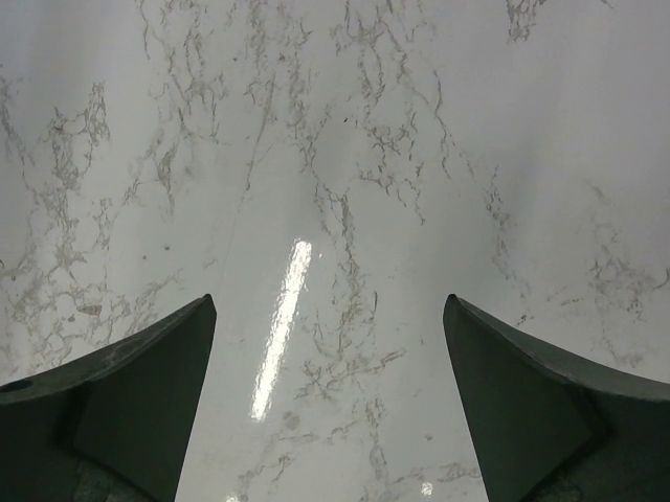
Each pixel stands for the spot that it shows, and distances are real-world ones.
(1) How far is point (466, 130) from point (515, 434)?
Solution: 0.206 m
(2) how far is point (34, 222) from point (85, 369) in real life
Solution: 0.346 m
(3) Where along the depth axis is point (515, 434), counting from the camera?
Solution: 0.093 m
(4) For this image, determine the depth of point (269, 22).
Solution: 0.290 m
